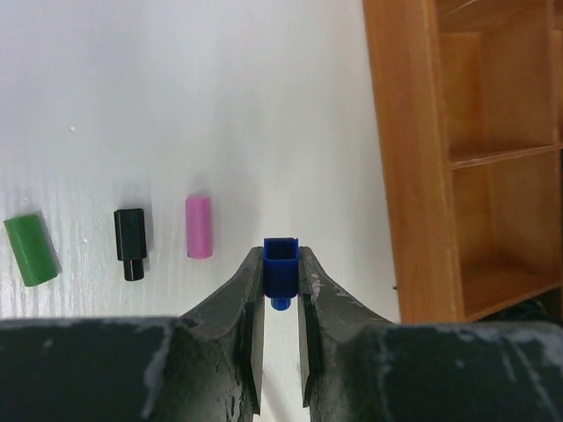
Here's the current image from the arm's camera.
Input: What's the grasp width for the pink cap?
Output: That'd be about 1.2 cm.
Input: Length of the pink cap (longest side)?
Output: Looks like 3.2 cm.
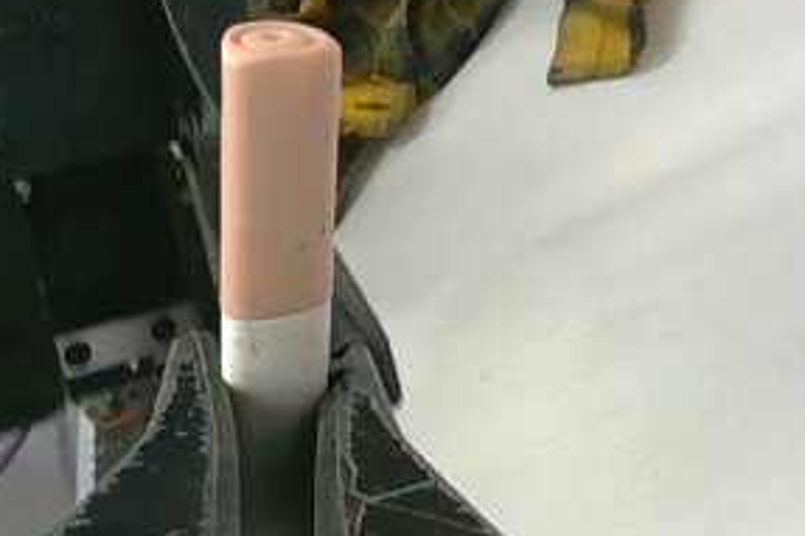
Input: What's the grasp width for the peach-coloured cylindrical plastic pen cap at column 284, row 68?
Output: That'd be about 1.1 cm.
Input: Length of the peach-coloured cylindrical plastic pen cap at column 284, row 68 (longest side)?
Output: Looks like 3.1 cm.
